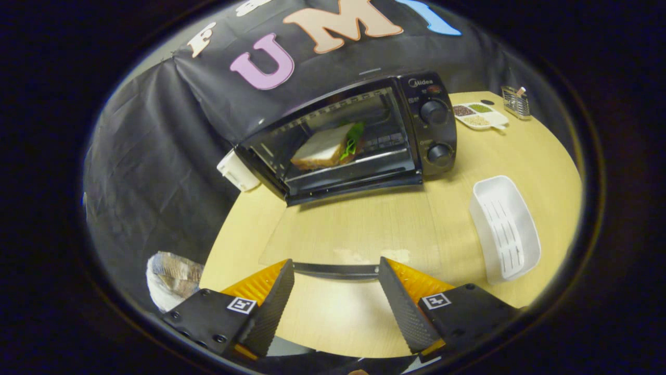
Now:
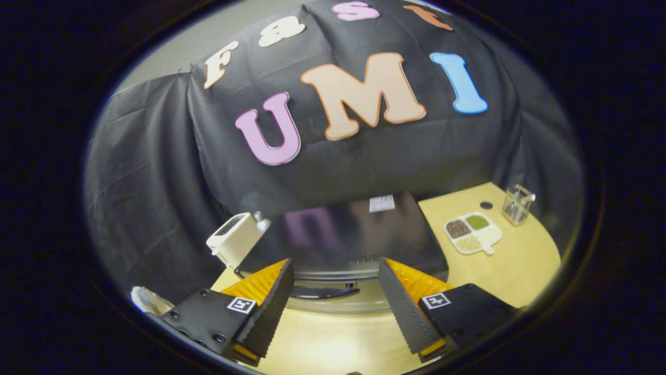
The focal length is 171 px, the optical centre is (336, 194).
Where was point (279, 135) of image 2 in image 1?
[273, 63]
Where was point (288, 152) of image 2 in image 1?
[284, 73]
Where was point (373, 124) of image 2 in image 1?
[357, 38]
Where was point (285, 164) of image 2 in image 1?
[283, 84]
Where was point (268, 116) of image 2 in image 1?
[260, 53]
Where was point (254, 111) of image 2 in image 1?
[246, 53]
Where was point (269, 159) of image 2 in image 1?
[267, 84]
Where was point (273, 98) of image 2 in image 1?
[262, 39]
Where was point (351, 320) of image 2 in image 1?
[365, 193]
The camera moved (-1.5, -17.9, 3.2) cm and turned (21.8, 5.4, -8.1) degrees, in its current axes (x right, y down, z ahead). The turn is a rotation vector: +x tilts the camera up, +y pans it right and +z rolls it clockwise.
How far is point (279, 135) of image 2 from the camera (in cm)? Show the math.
In image 1: (273, 63)
Lens distortion: too large to triangulate
Estimated depth ≈ 59.3 cm
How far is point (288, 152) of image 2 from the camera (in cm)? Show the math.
In image 1: (284, 73)
Lens distortion: too large to triangulate
Estimated depth ≈ 62.0 cm
